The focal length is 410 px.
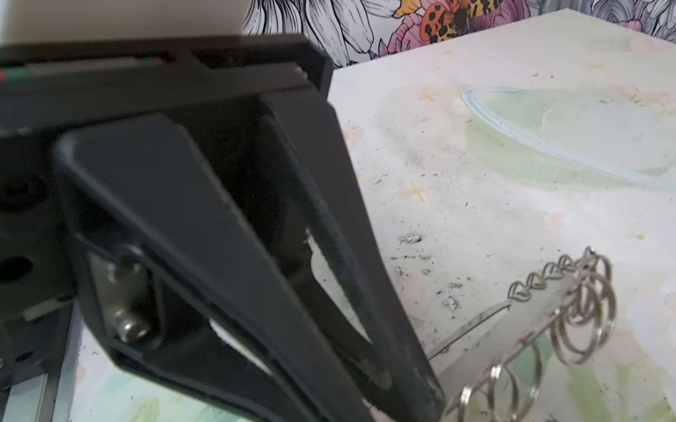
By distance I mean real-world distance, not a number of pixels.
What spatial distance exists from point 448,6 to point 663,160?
444 millimetres

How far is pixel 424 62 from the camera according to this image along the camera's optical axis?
23.30 inches

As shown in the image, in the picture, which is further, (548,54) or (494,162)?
(548,54)

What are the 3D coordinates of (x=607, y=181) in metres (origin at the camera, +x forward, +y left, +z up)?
(0.329, -0.233, 0.024)

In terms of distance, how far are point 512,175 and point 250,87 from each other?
0.308 m

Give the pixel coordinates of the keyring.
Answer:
(541,325)

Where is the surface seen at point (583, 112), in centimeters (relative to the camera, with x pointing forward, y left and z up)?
(42.2, -26.5, 9.7)

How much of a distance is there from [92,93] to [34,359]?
0.888 ft

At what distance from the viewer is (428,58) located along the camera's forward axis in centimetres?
60.0

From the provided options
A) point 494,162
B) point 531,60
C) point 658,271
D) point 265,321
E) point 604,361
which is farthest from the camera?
point 531,60

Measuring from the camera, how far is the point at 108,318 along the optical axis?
103 millimetres

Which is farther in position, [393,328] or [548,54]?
[548,54]

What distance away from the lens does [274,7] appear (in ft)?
2.019

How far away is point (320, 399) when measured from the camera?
0.076 m

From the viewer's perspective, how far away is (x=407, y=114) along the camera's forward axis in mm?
482

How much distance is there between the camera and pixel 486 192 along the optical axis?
34.7cm

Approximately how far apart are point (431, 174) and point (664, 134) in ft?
0.755

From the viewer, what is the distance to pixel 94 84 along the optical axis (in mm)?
94
